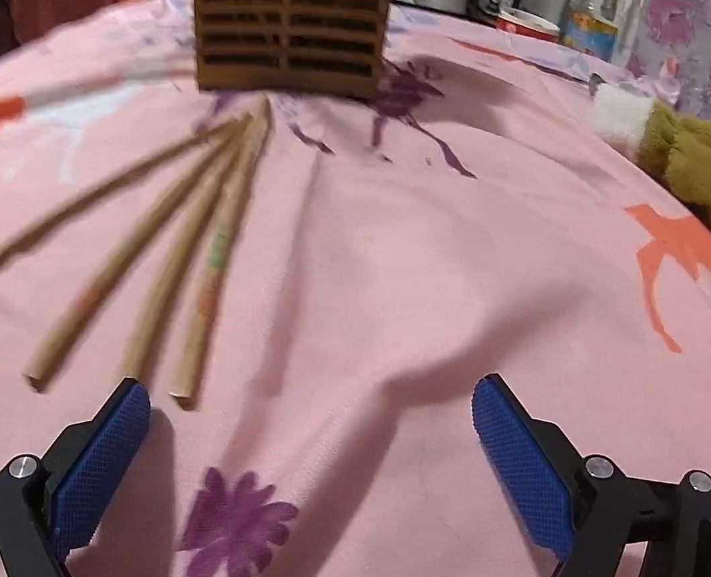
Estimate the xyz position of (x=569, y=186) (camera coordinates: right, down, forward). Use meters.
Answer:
(0.139, -0.063, 0.233)

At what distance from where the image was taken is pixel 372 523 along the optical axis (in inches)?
3.82

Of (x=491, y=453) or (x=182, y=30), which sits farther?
(x=182, y=30)

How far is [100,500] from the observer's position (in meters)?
0.07

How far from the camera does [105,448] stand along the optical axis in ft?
0.26

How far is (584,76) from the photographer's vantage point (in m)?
0.51

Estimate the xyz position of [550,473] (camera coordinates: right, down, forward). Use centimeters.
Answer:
(4.2, 3.9, 7.4)

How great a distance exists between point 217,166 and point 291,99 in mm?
95

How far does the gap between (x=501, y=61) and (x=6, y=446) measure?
1.926 ft

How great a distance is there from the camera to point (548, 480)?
73 millimetres

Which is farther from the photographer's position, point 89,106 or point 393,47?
point 393,47

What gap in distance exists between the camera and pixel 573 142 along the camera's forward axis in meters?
0.28

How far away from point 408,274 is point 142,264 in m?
0.11

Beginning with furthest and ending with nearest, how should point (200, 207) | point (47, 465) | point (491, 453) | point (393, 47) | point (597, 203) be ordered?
point (393, 47), point (597, 203), point (200, 207), point (491, 453), point (47, 465)

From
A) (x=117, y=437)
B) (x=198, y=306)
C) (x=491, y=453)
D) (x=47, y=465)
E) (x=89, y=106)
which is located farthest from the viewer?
(x=89, y=106)

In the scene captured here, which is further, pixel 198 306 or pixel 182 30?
pixel 182 30

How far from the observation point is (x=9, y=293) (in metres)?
0.13

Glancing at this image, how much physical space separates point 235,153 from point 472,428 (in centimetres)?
18.2

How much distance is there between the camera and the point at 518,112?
308 mm

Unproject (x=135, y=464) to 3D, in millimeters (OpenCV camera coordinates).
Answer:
(-60, 50, 95)

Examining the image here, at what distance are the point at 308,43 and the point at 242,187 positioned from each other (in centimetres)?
14.5

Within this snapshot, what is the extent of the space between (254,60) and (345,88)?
0.234 feet

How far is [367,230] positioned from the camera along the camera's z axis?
0.588 feet
